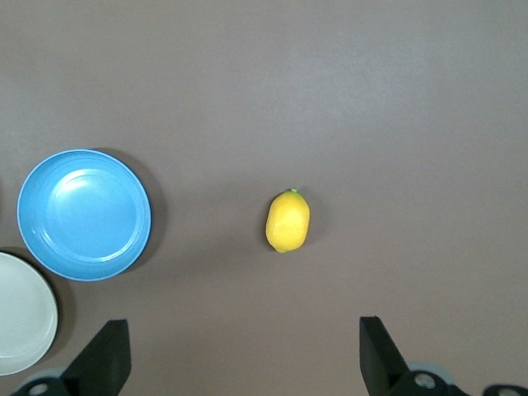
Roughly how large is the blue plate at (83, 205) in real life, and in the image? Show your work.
Physical size ≈ 19.6 cm
Opposite edges: (17, 215), (150, 215)
Size in the image = 150 - 17 = 133 px
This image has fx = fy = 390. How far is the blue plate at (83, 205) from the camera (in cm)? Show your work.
Distance from the camera = focal length × physical size / size in the image = 390 × 19.6 / 133 = 57.5 cm
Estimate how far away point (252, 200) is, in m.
0.594
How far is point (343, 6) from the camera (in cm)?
56.0
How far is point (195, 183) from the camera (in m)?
0.592
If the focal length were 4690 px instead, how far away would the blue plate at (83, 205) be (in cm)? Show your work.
Distance from the camera = focal length × physical size / size in the image = 4690 × 19.6 / 133 = 691.2 cm
